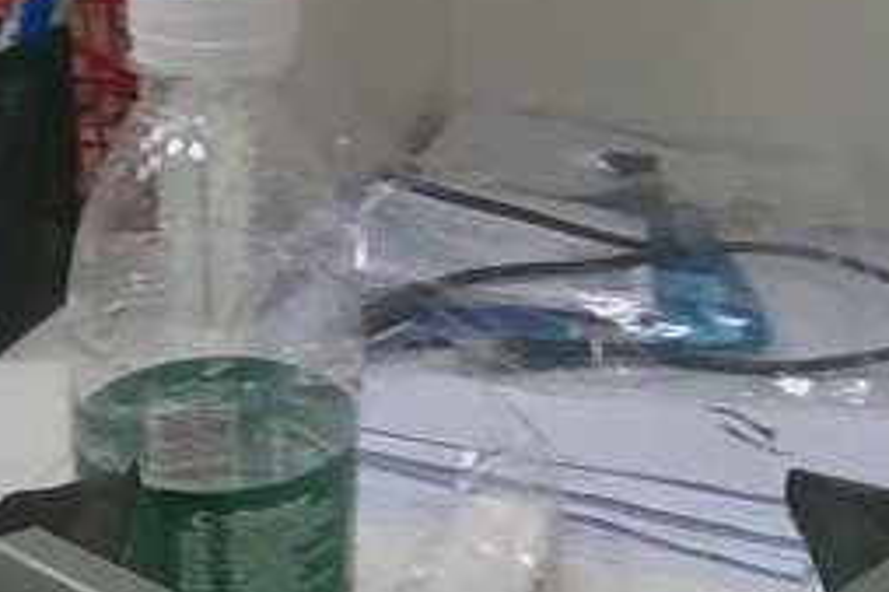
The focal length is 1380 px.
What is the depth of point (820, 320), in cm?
48.4
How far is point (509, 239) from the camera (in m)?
0.495
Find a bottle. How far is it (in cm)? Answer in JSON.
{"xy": [211, 296], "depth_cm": 25.5}
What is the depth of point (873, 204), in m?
0.604
